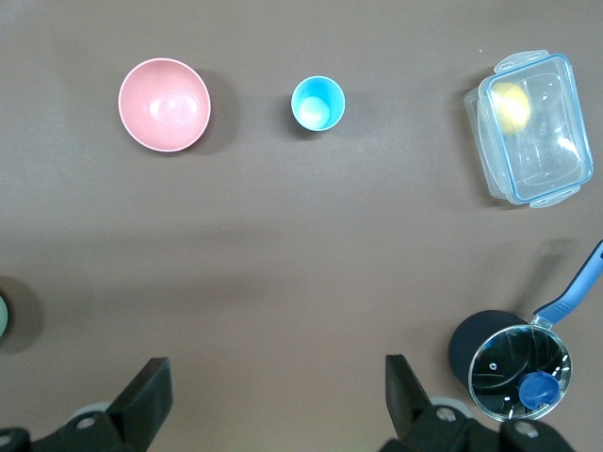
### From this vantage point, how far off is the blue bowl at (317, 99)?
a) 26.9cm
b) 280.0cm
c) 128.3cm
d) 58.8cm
d

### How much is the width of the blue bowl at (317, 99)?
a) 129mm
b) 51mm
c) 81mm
c

